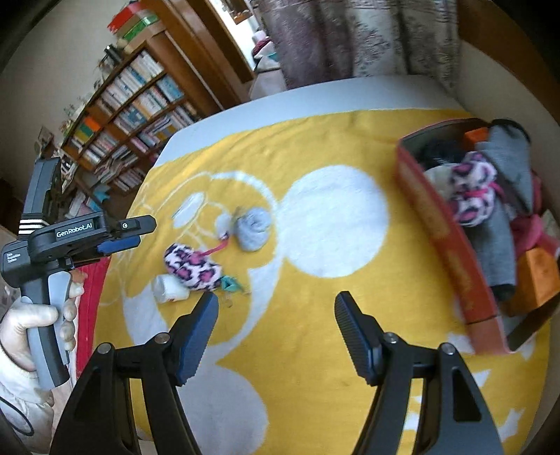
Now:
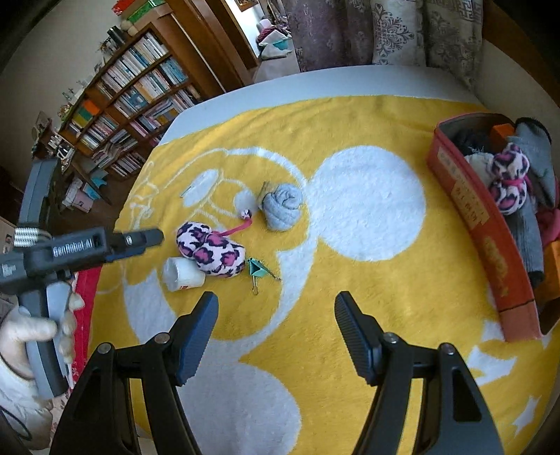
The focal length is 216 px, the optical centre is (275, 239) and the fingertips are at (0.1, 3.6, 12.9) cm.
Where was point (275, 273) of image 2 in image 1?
[246, 288]
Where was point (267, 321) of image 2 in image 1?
[239, 330]
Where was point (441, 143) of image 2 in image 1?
[404, 158]
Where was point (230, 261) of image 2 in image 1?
[207, 278]
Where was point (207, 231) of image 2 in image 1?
[189, 251]
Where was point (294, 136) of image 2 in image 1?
[270, 159]
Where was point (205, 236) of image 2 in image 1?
[187, 256]
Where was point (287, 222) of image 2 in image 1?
[256, 244]
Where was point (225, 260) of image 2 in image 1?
[202, 277]
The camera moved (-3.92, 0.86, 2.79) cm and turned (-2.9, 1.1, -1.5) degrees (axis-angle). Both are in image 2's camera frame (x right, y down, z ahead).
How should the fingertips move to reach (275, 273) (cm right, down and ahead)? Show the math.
Match in image 1: (246, 288)
Lens distortion: small
With the camera's turn undone = (246, 288) rotated by (2.9, -1.1, 1.5) degrees = (241, 276)
Disparity in x = 241 - 275 = -34 px
Pixels from centre = 241 - 275 = -34 px
Depth = (focal length × move right - pixels from centre × move ahead) / disparity = (216 × (-3.92) - (-34) × 2.79) / (-34) = (-846.72 - (-94.86)) / (-34) = -751.86 / (-34) = 22.1 cm
Right of the camera = (x - centre x) × depth / focal length = (275 - 275) × 22.1 / 216 = 0.0 cm
Down from the camera = (y - centre y) × depth / focal length = (273 - 239) × 22.1 / 216 = 3.5 cm
From the fingertips = (right, down, depth) - fingertips = (0.0, 3.5, 22.1) - (0.1, 3.6, 12.9) = (-0.1, -0.1, 9.2) cm
Would closing now pinch that exact spot? no
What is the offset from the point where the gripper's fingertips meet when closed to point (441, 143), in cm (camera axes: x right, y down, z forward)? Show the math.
Match in image 1: (404, 158)
Lens distortion: too large to triangulate
Depth ≈ 15.8 cm
Right of the camera ≈ 17.3 cm
Down from the camera ≈ -9.9 cm
From the fingertips = (right, down, depth) - fingertips = (17.3, -9.9, 15.8) - (0.1, 3.6, 12.9) = (17.2, -13.5, 2.9) cm
Would closing now pinch that exact spot? no
